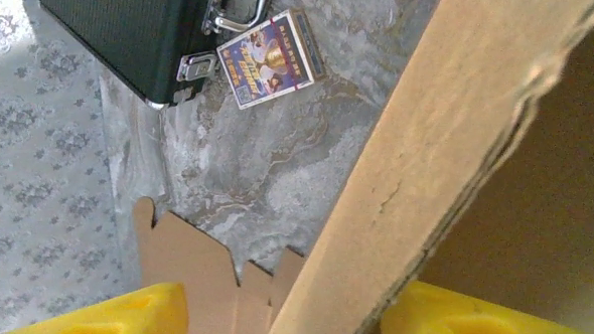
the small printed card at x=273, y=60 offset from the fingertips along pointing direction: 0.25 metres.
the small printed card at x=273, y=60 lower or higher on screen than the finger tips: Higher.
